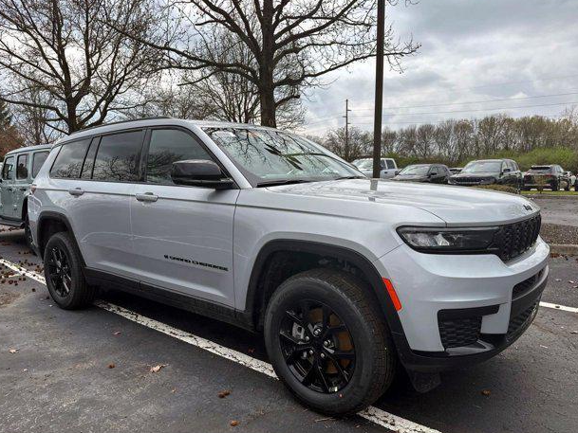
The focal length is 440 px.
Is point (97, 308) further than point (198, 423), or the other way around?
point (97, 308)

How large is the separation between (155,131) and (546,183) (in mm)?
24958

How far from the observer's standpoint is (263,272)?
293 cm

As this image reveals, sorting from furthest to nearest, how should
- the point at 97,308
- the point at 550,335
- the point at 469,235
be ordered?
the point at 97,308 > the point at 550,335 > the point at 469,235

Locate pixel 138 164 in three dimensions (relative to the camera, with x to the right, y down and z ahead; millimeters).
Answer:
(-1322, -457, 3901)

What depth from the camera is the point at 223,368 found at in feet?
11.0

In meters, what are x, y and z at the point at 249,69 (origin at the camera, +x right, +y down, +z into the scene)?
(-1.11, -4.11, 12.41)

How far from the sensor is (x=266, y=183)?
10.2ft

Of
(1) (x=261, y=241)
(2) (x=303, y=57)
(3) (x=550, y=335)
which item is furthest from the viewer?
(2) (x=303, y=57)

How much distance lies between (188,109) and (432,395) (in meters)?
25.3

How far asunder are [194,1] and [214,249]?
10.9m

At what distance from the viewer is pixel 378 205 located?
244 centimetres

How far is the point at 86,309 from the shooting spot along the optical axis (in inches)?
191

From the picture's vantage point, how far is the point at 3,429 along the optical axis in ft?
8.57

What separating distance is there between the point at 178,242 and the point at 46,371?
1388 millimetres

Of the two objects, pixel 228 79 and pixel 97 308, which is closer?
pixel 97 308

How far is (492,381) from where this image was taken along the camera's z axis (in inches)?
123

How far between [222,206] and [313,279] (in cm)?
89

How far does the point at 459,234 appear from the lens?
7.56 feet

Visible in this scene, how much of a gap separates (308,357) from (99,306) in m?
3.10

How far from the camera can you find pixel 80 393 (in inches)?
119

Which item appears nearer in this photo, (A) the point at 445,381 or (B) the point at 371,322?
(B) the point at 371,322

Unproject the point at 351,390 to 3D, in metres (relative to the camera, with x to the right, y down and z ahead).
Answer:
(0.35, 0.99, 2.50)
